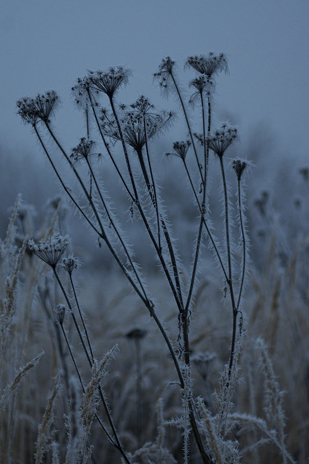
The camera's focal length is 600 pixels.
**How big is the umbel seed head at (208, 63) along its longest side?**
63 millimetres

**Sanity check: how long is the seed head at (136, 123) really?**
106 millimetres

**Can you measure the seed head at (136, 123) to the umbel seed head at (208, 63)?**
155 millimetres

